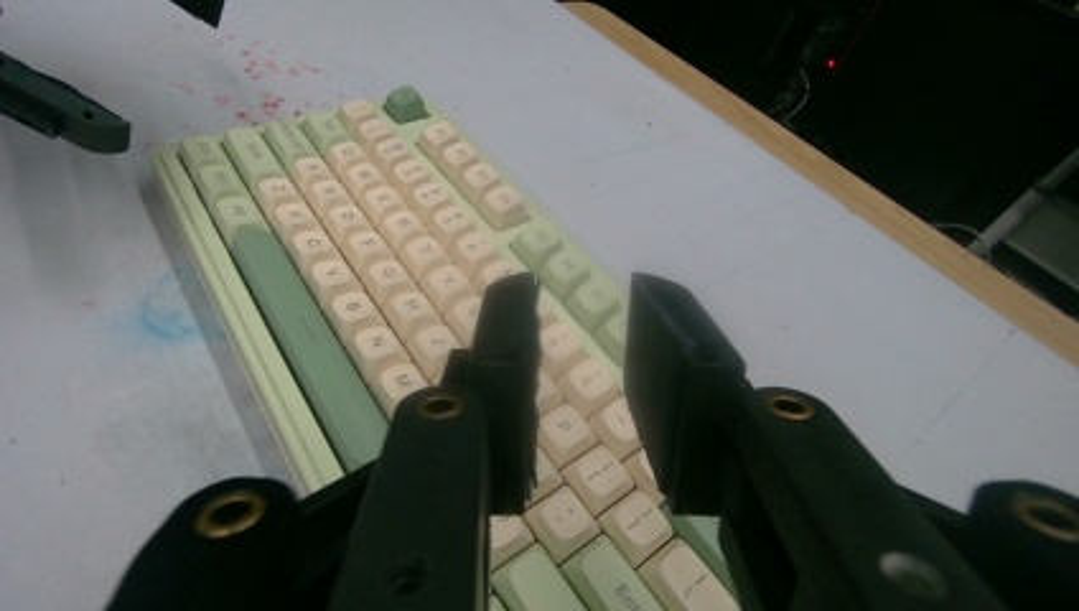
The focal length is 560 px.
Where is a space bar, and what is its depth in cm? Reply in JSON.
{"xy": [347, 411], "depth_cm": 17.7}
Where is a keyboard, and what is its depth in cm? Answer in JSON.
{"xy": [349, 212], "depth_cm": 23.7}
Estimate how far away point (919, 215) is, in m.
1.511
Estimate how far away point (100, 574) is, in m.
0.158
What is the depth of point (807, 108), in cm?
178.7
